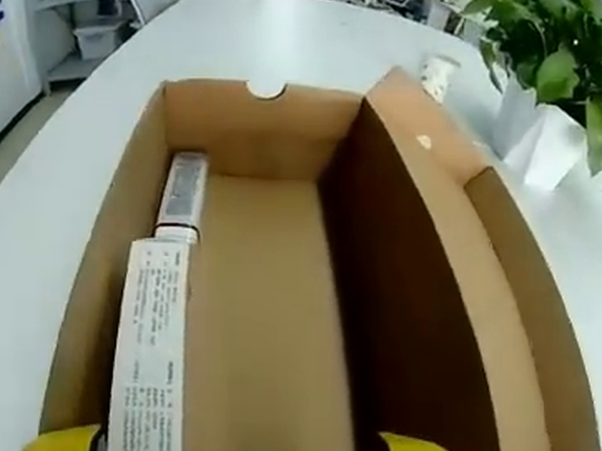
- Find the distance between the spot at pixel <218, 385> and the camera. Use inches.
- about 6.8 inches
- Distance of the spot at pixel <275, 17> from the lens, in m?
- about 0.794 meters
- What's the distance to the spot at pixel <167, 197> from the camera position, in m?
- about 0.223 meters
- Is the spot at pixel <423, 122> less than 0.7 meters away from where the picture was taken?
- yep
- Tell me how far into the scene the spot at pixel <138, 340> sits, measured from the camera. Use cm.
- about 12.0 centimeters
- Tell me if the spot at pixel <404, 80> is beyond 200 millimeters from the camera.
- yep
